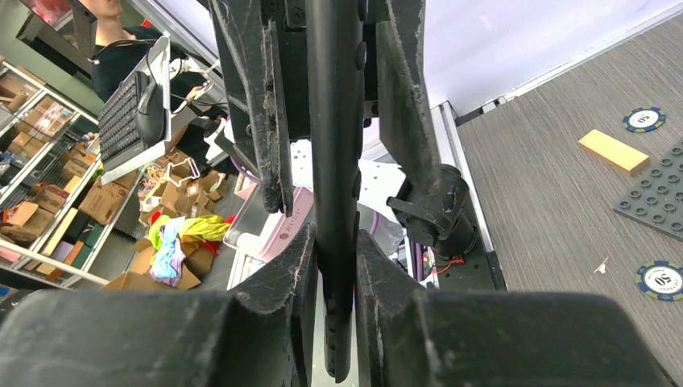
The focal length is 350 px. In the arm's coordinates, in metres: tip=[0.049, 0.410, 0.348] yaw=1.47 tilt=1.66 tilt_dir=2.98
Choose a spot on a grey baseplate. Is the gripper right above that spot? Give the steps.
Grey baseplate: at (651, 205)
Going straight down, the gripper lands at: (336, 234)
Gap right in the image ≈ 0.175 m
Gap up in the image ≈ 0.157 m
Image right, in the arm's axes = (cos(yaw), sin(yaw)) = (cos(1.47), sin(1.47)) = (0.101, 0.995)
Image up, in the arm's axes = (-sin(yaw), cos(yaw)) = (-0.995, 0.101)
Move = gap right × image right + gap up × image up = 0.175 × (0.101, 0.995) + 0.157 × (-0.995, 0.101) = (-0.139, 0.190) m
New position = tip + move = (0.049, 0.410) + (-0.139, 0.190) = (-0.090, 0.600) m
Distance to move = √((-0.139)² + 0.190²) = 0.235 m
Lined up (within 0.02 m)? 0.235 ≥ 0.02, so no
